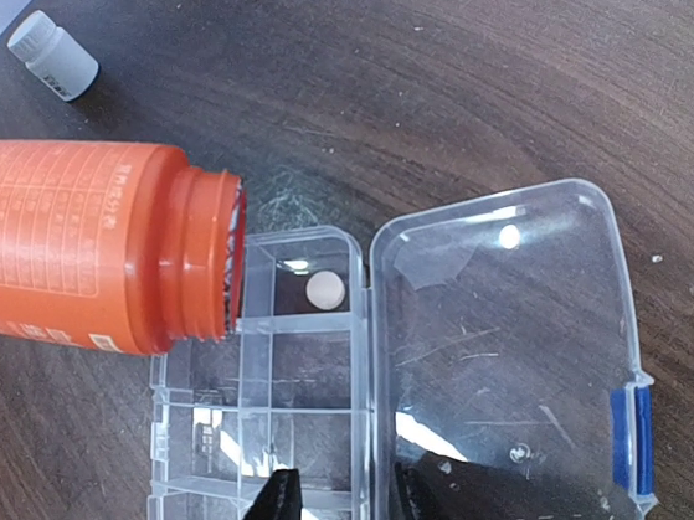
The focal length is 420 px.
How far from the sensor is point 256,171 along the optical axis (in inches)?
6.09

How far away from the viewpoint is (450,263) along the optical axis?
124 millimetres

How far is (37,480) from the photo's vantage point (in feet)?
0.438

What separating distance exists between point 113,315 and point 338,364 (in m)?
0.067

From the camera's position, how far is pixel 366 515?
10.2 cm

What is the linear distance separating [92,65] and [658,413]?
12.78 inches

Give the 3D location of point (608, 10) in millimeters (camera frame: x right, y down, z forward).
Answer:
(120, -113, 143)

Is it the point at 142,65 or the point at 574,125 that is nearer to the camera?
the point at 574,125

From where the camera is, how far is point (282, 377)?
4.87 inches

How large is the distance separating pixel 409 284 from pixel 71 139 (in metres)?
0.208

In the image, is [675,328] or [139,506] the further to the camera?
[139,506]

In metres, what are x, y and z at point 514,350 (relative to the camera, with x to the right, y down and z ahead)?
(0.048, 0.026, 0.111)

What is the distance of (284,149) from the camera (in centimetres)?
15.5

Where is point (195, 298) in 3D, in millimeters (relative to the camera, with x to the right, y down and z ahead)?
(-31, 8, 82)

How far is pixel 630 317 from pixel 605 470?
0.045 m

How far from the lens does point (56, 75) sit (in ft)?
0.636

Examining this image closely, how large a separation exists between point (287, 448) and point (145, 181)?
0.280ft

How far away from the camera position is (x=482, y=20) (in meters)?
0.155

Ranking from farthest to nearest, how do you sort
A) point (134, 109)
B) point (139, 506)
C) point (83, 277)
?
point (134, 109) > point (139, 506) > point (83, 277)

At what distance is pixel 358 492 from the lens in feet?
0.346

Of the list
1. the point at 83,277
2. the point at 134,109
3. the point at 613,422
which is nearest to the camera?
the point at 83,277

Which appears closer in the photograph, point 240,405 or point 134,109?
point 240,405

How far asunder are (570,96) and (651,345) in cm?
9.2
